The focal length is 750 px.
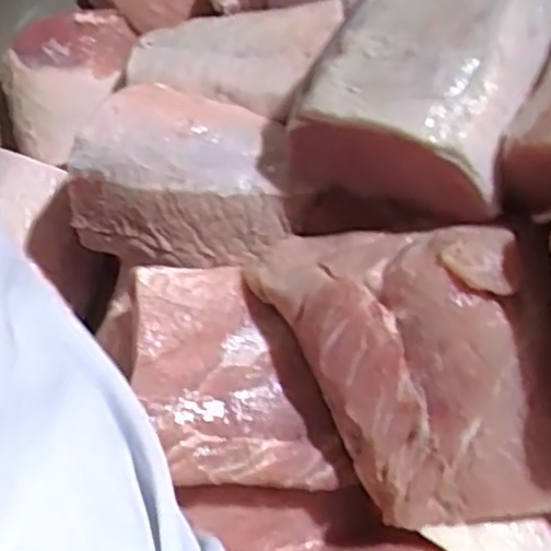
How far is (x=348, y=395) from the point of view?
393 mm

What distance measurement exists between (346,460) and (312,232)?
0.134 meters

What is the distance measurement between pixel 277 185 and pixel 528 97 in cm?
14.3

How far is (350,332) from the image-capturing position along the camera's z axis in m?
0.385

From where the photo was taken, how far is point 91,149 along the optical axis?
1.431 feet

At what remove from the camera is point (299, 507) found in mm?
455

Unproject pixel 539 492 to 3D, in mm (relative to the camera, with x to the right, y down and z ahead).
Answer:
(141, 116, 404)

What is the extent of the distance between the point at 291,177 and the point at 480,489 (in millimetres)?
203

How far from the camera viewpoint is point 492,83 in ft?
1.271

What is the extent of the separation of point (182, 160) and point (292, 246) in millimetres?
82

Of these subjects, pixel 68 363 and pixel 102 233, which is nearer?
pixel 68 363

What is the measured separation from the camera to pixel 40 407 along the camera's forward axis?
0.796 feet

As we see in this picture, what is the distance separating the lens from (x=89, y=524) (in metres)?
0.246

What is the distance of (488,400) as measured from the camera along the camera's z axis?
39.1cm

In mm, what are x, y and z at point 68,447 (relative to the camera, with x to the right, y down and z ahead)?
(-70, 58, 248)

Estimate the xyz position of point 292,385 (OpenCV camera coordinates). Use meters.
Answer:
(0.010, 0.063, 0.429)

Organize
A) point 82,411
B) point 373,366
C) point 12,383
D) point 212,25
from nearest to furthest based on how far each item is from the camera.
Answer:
point 12,383 < point 82,411 < point 373,366 < point 212,25

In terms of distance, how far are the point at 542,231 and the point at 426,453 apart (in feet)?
0.430

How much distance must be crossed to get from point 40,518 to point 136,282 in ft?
0.623

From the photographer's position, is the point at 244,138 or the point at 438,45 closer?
the point at 438,45

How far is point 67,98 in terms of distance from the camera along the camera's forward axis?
0.563m

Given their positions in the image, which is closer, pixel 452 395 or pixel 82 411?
pixel 82 411

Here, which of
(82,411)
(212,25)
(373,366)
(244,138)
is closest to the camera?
(82,411)
